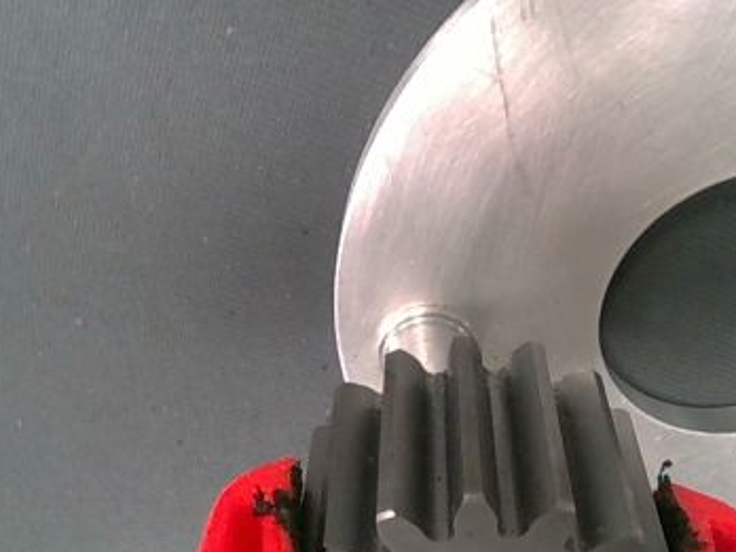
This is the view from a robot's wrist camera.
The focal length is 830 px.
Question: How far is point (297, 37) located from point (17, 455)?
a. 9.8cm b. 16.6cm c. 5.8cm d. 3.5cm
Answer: a

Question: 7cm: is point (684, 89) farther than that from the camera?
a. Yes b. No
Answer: a

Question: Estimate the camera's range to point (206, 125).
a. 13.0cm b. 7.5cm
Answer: a

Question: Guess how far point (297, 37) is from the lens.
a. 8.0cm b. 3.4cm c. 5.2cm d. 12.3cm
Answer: d

